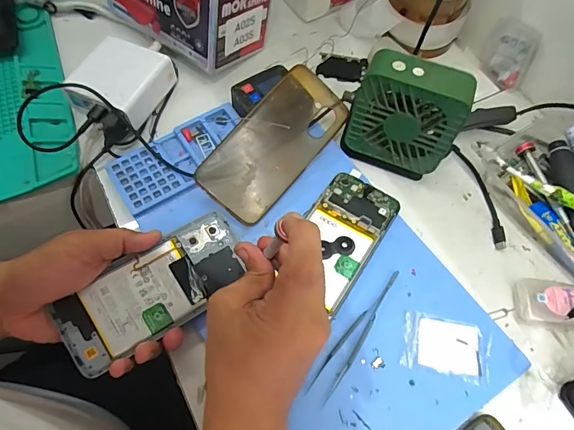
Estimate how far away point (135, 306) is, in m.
0.346
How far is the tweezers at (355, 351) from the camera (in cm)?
35.2
